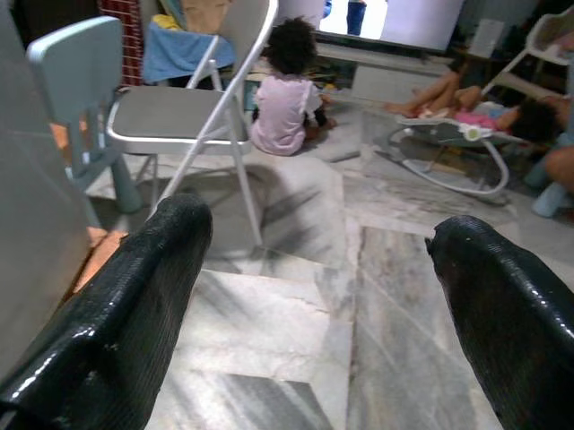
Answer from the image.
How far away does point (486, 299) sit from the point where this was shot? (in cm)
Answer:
7.8 cm
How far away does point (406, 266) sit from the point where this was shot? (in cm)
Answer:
118.3 cm
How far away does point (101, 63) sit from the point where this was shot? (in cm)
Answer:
90.1 cm
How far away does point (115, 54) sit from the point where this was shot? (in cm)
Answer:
95.7 cm
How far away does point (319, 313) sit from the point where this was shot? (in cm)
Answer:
101.5 cm
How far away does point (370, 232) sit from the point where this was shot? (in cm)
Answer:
128.9 cm
